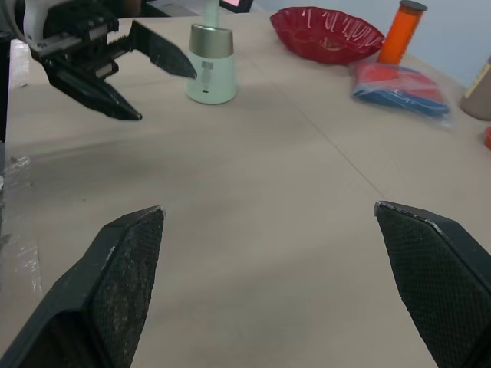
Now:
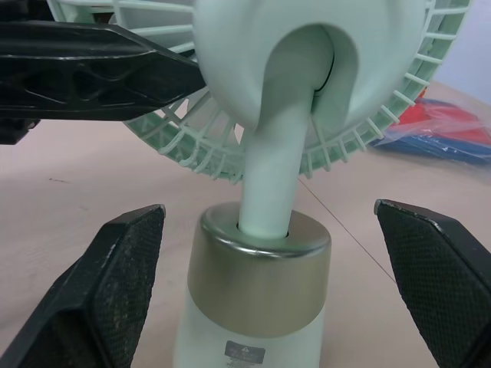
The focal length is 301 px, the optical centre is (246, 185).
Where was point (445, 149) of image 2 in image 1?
[407, 101]
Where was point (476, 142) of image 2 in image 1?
[428, 98]
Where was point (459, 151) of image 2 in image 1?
[417, 103]
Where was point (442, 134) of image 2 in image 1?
[407, 91]
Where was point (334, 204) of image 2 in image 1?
[324, 130]
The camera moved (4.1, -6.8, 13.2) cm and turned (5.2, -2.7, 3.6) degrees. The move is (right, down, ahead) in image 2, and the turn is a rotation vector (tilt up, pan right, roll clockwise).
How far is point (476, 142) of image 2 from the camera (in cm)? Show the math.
In image 1: (428, 98)
Lens distortion: small
With the camera's turn undone = (428, 98) rotated by (-5.2, 2.7, -3.6) degrees = (438, 113)
Disparity in x = 438 - 476 = -38 px
Pixels from centre = 438 - 246 = 192 px
Depth = (focal length * move right - pixels from centre * move ahead) / disparity = (301 * 4.1 - 192 * 13.2) / (-38) = (1234.1 - 2534.4) / (-38) = -1300.3 / (-38) = 34.2 cm
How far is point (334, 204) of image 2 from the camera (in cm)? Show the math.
In image 1: (324, 130)
Lens distortion: small
With the camera's turn undone = (324, 130) rotated by (-5.2, 2.7, -3.6) degrees = (335, 152)
Disparity in y = 152 - 204 = -52 px
Pixels from centre = 152 - 185 = -33 px
Depth = (focal length * move down - pixels from centre * move ahead) / disparity = (301 * (-6.8) - (-33) * 13.2) / (-52) = (-2046.8 - (-435.6)) / (-52) = -1611.2 / (-52) = 31.0 cm
